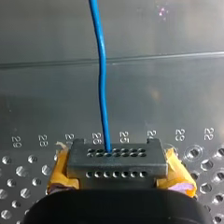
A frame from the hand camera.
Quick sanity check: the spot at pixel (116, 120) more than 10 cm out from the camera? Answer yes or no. Yes
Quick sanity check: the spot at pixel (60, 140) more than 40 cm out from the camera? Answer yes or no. No
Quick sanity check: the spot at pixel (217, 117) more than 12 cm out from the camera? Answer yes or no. Yes
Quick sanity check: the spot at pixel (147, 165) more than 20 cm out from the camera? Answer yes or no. No
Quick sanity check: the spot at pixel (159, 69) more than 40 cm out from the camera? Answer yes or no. No
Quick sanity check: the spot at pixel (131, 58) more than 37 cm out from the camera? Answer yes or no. No
